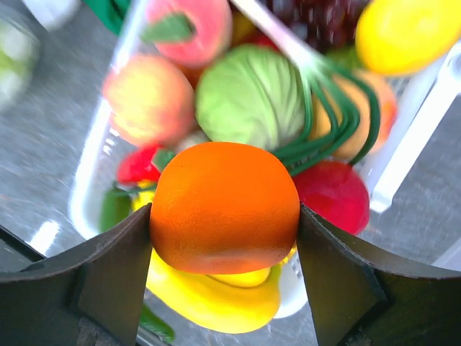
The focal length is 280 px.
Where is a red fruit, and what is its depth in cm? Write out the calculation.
Position in the image: (330, 187)
Edges: (306, 170), (369, 215)
Span in the image = sqrt((369 - 306)**2 + (215 - 170)**2) = 77 px
True span ~ 6.3 cm
Depth = focal length * true span / span in the image = 280 * 6.3 / 77 = 22.9 cm
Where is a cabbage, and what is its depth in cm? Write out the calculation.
Position in the image: (250, 104)
Edges: (197, 86), (303, 104)
Span in the image = sqrt((303 - 197)**2 + (104 - 86)**2) = 108 px
True span ~ 9.1 cm
Depth = focal length * true span / span in the image = 280 * 9.1 / 108 = 23.6 cm
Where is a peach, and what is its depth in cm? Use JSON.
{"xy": [209, 17], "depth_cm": 22.1}
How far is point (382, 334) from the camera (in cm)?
6.8
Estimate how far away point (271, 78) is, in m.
0.220
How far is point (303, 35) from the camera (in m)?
0.242
